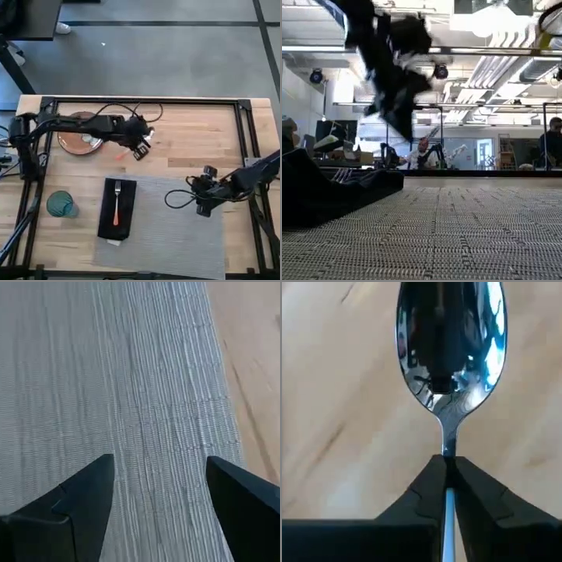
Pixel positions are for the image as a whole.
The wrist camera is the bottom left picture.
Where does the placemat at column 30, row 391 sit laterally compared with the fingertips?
8.4 cm to the left
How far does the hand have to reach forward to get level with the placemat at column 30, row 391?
7.0 cm
